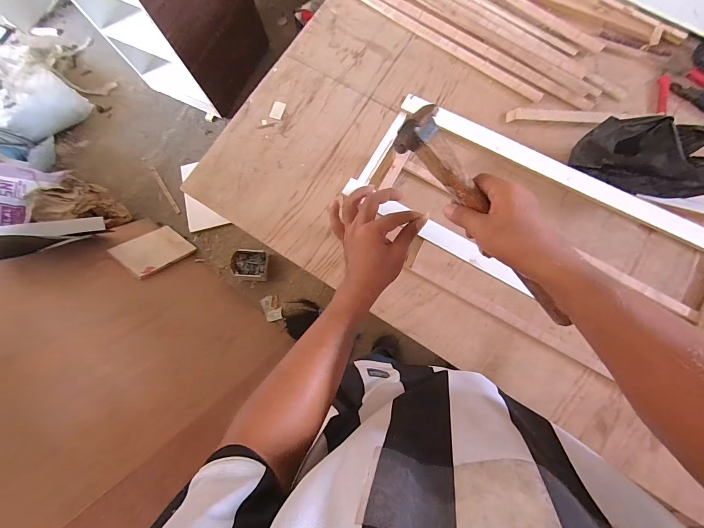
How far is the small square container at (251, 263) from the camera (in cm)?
153.2
